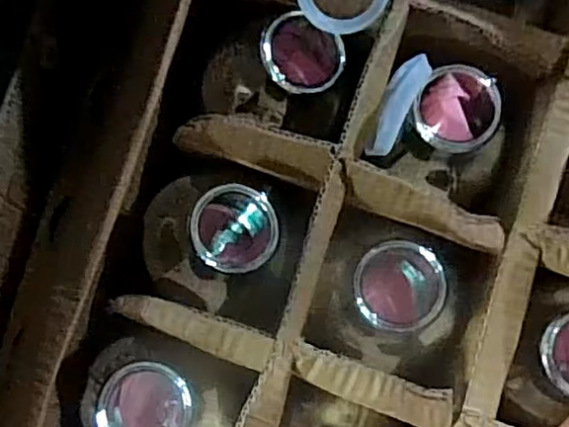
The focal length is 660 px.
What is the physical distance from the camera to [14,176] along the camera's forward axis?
50.4 cm

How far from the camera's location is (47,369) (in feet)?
1.150

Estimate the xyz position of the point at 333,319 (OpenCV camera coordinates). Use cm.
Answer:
(3.0, 6.8, 41.7)

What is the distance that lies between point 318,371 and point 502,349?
10.9cm

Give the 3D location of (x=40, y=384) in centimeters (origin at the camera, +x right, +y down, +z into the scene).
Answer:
(-13.8, 9.6, 35.2)

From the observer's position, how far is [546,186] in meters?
0.415

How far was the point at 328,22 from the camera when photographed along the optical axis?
411 mm

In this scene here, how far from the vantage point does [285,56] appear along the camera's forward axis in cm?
45.8

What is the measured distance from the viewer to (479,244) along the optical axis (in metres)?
0.404

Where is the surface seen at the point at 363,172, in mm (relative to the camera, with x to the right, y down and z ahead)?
(44, -22, 389)

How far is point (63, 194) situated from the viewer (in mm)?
540

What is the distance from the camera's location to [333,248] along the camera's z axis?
426mm

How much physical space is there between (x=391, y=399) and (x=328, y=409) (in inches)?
1.74

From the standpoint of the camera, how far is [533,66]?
43.9 cm
